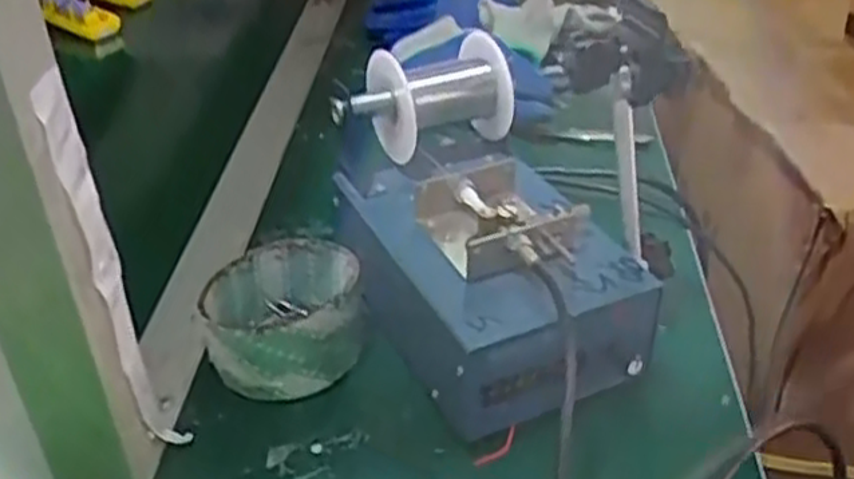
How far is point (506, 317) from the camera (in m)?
0.450
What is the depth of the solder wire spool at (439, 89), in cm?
54.3
